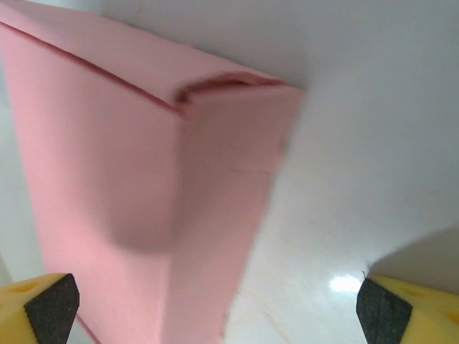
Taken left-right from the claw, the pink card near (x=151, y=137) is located 15 mm to the left.
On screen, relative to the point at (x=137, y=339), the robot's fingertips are higher.
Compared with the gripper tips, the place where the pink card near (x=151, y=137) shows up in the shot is higher.
